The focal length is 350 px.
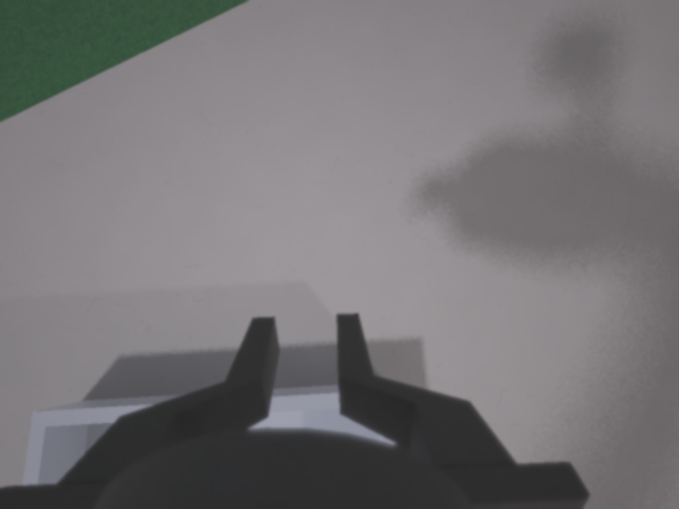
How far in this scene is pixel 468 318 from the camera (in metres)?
0.235

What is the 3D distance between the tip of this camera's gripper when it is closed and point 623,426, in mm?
235

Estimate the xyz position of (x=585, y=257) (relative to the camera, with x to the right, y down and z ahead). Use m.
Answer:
(0.173, 0.002, 0.245)

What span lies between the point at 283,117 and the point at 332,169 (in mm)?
59

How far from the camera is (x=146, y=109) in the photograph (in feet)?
0.901

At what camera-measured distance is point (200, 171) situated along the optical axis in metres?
0.262

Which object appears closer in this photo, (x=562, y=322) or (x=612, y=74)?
(x=562, y=322)

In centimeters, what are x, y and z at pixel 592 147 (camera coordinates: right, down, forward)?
(19.3, -8.2, 26.7)

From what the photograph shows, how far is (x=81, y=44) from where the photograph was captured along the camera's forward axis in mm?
1146

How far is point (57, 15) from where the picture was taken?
3.854ft

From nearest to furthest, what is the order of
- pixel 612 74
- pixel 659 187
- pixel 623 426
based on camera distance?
pixel 623 426
pixel 659 187
pixel 612 74

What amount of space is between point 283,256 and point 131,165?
0.136m

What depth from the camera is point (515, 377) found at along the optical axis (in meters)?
0.226

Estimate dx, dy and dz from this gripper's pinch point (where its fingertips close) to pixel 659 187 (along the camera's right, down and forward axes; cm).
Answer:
(24.7, -7.3, 15.4)

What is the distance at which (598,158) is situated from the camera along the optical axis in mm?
265

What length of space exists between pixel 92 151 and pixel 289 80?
0.530 ft

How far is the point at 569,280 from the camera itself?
242mm

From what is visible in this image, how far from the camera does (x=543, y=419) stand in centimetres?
22.0

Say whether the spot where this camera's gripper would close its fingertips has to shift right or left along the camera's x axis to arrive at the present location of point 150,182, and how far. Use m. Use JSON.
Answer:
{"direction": "left", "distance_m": 0.131}

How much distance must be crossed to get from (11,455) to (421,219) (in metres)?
0.303

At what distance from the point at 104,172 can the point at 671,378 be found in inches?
16.43

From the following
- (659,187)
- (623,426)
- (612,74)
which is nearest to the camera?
(623,426)

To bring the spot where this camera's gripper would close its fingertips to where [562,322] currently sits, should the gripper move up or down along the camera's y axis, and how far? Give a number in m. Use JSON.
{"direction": "down", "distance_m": 0.022}

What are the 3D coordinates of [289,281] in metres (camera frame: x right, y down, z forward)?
(-0.034, 0.019, 0.241)

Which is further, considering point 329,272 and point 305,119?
point 305,119

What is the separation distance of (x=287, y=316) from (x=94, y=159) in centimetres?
19.0
